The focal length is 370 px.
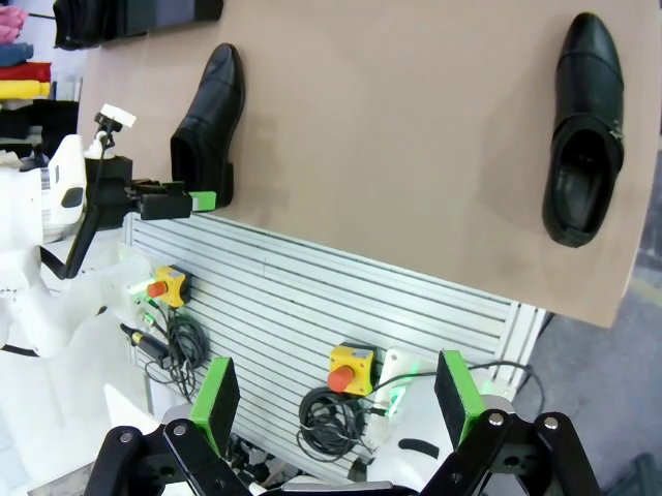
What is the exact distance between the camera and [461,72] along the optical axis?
1.321 feet

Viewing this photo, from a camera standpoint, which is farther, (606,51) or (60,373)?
(60,373)

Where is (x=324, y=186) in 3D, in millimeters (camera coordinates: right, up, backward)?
(-8, 95, -517)

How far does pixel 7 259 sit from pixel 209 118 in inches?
13.48

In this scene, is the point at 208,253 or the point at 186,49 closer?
the point at 186,49

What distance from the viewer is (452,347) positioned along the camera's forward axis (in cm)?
61.0

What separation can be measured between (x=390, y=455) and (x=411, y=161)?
38.0 centimetres

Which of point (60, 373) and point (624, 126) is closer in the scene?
point (624, 126)

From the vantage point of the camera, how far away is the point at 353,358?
2.120 feet

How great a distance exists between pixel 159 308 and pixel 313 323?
44.5cm

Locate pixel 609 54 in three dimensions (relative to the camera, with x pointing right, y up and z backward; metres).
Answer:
(0.305, 0.220, -0.284)

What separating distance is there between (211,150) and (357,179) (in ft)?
0.714

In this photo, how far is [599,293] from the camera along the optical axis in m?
0.374

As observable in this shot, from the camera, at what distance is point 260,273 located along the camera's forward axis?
77.5 centimetres

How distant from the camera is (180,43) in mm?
595

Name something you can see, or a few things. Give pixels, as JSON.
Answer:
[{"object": "stand", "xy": [171, 11]}]

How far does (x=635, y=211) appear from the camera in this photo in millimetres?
336

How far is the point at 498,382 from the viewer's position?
0.576 metres
